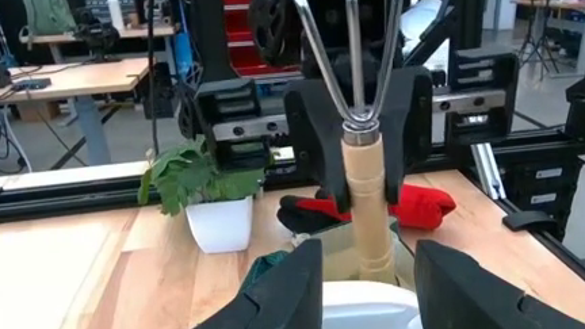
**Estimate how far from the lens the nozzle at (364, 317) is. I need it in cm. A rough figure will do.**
16 cm

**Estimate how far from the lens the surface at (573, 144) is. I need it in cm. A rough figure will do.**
68 cm

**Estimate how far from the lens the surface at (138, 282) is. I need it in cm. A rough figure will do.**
47 cm

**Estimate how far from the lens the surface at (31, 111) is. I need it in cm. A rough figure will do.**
385 cm

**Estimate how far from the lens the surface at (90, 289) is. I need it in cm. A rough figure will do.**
47 cm

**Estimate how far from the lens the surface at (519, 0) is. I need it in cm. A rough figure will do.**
448 cm

